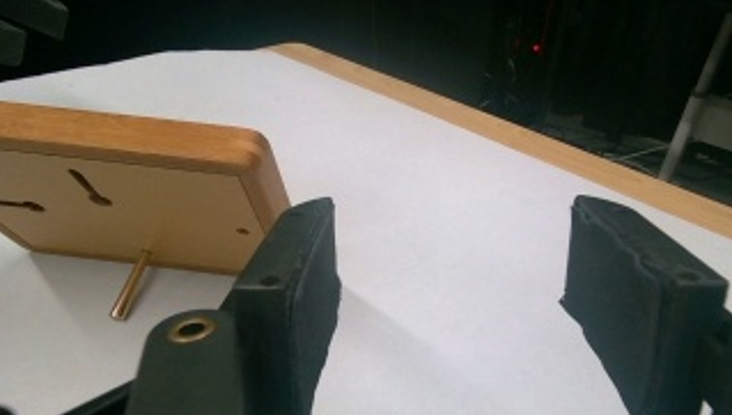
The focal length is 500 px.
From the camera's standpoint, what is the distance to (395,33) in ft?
5.550

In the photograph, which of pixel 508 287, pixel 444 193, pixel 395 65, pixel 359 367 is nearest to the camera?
pixel 359 367

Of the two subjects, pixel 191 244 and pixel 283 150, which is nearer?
pixel 191 244

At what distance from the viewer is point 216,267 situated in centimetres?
30.2

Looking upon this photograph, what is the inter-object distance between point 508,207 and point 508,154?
9.2 centimetres

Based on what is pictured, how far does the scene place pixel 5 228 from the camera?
296mm

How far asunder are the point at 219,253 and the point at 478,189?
0.214 meters

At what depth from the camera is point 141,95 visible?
52.1 cm

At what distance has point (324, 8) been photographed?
1.416m

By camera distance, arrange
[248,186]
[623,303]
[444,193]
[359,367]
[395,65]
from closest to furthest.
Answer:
[623,303]
[248,186]
[359,367]
[444,193]
[395,65]

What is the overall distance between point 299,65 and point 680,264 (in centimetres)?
60.0

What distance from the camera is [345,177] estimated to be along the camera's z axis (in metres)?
0.409

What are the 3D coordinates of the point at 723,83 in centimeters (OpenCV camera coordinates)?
(122.5, -42.5, 158.9)

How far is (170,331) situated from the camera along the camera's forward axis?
6.7cm

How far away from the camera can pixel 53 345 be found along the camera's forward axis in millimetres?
263

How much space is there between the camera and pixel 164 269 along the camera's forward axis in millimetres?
311

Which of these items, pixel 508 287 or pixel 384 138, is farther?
pixel 384 138

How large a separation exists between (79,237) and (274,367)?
0.265 m

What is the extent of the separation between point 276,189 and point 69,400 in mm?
133

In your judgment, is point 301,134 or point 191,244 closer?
point 191,244

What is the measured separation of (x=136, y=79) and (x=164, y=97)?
0.213 ft

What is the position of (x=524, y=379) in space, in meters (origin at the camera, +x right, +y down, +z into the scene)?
(0.082, 0.088, 0.251)

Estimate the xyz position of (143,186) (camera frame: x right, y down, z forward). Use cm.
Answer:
(-9.9, -0.9, 23.3)
